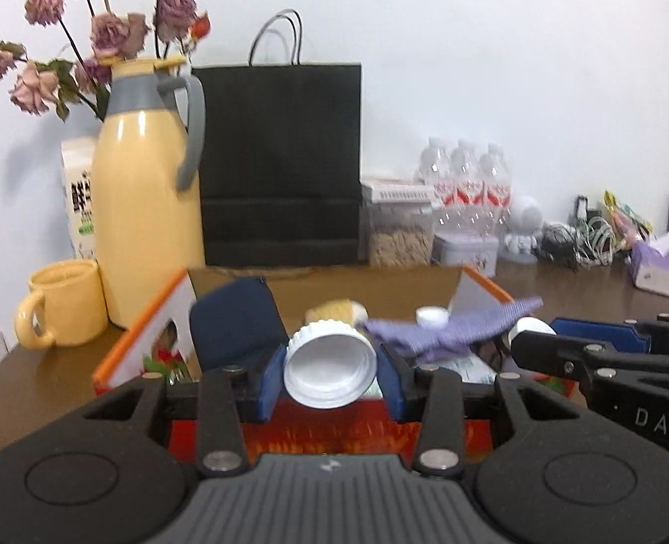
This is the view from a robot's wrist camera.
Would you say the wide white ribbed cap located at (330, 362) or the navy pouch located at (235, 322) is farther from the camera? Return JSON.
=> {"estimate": "navy pouch"}
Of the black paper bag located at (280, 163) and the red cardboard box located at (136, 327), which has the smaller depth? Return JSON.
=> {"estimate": "red cardboard box"}
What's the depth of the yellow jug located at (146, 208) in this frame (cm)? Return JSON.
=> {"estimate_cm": 36.0}
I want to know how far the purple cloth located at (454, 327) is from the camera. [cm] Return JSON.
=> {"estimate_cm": 27.6}
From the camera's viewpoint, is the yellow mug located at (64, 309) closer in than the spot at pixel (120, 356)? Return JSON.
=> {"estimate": false}
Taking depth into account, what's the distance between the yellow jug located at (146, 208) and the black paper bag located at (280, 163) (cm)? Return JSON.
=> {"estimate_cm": 21.6}
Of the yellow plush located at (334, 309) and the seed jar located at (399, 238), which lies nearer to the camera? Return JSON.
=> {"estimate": "yellow plush"}
